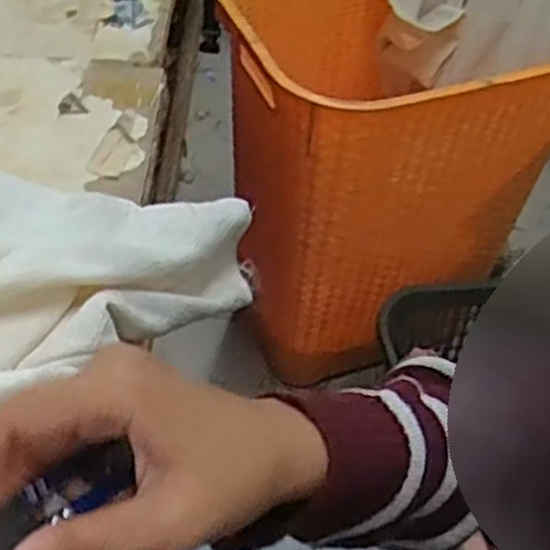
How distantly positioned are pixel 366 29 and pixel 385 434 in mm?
902

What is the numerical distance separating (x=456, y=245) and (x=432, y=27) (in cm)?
29.5

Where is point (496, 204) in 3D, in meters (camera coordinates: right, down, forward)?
(0.303, -0.095, 1.090)

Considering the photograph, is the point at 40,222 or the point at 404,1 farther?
the point at 404,1

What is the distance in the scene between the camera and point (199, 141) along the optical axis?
1.789 m

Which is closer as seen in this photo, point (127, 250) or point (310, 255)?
point (127, 250)

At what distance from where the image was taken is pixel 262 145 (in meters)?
1.023

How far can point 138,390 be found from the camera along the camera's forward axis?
0.827ft

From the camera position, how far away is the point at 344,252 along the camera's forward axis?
103.2 centimetres

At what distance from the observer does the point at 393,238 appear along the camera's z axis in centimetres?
104.5

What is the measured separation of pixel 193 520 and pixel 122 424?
0.038 metres

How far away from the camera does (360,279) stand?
1.102 meters

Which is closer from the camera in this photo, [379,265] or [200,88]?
[379,265]

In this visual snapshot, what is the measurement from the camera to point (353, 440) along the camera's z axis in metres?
0.327

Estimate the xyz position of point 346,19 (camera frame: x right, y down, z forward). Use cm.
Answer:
(9.8, -35.1, 110.9)

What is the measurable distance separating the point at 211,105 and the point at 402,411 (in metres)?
1.573

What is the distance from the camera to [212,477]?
0.251 meters

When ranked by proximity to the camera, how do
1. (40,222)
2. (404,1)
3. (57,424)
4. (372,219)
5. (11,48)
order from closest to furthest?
(57,424) → (40,222) → (11,48) → (372,219) → (404,1)

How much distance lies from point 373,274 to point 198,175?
64.7cm

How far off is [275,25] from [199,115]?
2.178ft

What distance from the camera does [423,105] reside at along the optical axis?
2.743ft

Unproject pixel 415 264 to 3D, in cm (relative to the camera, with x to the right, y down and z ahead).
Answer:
(19.7, -1.4, 110.8)

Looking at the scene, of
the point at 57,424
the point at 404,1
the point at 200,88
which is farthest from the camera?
the point at 200,88
